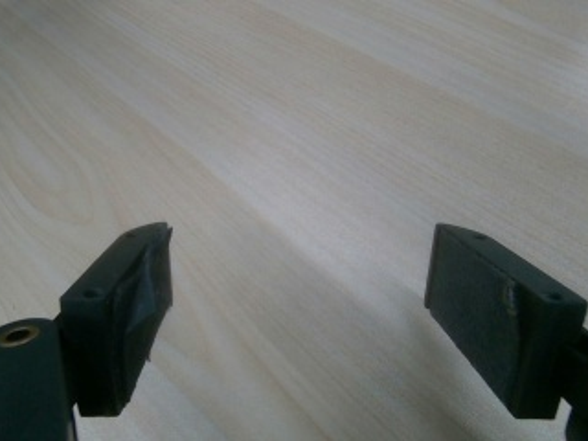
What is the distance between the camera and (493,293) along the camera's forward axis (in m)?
0.078

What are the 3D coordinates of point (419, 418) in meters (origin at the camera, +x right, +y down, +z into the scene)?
(0.034, 0.054, 0.111)

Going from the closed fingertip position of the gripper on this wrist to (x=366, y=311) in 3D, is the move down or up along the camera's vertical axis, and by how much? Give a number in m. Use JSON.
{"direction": "down", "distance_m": 0.021}

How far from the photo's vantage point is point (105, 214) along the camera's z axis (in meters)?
0.154

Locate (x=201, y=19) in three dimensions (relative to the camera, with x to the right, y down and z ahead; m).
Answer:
(-0.047, -0.101, 0.196)

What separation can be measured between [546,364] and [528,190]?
8.0cm

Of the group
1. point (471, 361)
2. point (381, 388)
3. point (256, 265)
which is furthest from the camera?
point (256, 265)

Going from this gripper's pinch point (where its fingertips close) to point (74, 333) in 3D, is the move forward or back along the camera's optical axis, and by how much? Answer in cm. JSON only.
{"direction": "back", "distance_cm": 5.0}

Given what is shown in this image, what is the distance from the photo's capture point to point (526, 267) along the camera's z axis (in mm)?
77

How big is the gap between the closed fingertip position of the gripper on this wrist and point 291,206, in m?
0.033

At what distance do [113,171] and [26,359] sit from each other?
12.0cm

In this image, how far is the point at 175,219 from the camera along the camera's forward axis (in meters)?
0.148

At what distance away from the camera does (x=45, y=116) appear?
18.3cm

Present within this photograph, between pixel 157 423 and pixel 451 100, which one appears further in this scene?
pixel 451 100

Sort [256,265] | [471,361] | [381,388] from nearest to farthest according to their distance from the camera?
[471,361] < [381,388] < [256,265]

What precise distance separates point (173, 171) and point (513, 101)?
0.425 feet

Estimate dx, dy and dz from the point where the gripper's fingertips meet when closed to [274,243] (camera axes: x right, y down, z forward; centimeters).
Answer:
(-0.7, 0.1, 2.6)

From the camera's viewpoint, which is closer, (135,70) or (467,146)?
(467,146)

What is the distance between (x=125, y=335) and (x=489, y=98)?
5.74 inches

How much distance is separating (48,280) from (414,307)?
0.430 feet

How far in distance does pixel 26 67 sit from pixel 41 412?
0.219 m

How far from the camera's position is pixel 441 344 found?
0.388 ft

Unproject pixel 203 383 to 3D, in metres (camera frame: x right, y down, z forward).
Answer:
(-0.028, 0.050, 0.122)

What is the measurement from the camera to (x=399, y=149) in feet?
0.484

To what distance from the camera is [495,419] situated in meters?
0.109

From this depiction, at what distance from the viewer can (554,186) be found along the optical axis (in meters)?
0.134
